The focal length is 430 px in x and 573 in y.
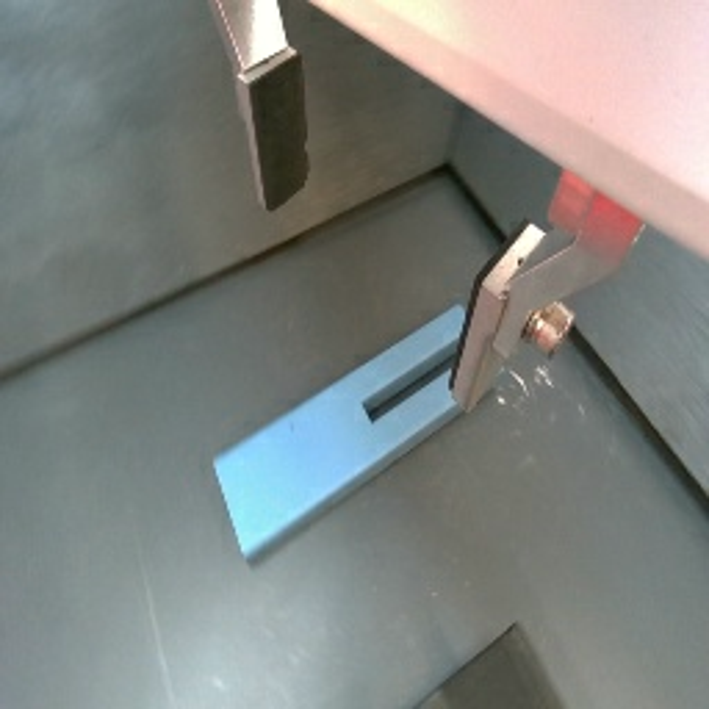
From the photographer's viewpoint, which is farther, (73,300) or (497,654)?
(73,300)

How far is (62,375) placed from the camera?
246mm

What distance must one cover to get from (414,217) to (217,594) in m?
0.214

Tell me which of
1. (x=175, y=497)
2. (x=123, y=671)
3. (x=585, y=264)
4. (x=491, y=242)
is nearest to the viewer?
(x=585, y=264)

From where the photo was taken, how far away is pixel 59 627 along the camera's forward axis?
19.1 cm

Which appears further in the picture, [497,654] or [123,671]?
[123,671]

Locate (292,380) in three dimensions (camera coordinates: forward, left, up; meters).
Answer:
(0.245, 0.031, -0.011)

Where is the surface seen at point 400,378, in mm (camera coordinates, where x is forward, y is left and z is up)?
(230, -29, -9)

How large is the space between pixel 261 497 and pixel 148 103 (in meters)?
0.176

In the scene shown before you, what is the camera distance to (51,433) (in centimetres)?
23.1

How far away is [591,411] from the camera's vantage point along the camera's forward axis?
0.782 ft

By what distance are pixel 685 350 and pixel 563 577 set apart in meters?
0.107

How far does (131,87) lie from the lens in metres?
0.237

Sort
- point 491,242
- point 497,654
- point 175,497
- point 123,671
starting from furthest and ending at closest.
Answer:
point 491,242, point 175,497, point 123,671, point 497,654

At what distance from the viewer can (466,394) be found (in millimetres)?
131

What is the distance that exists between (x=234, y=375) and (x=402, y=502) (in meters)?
0.108

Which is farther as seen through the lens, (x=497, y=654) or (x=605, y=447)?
(x=605, y=447)

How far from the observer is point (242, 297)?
270 millimetres

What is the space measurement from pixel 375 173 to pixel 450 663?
223 mm

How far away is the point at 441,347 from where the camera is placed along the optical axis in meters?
0.237

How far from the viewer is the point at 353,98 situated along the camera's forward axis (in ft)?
0.918

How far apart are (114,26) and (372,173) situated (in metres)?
0.161

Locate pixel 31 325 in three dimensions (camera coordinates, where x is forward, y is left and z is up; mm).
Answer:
(240, 176, 12)
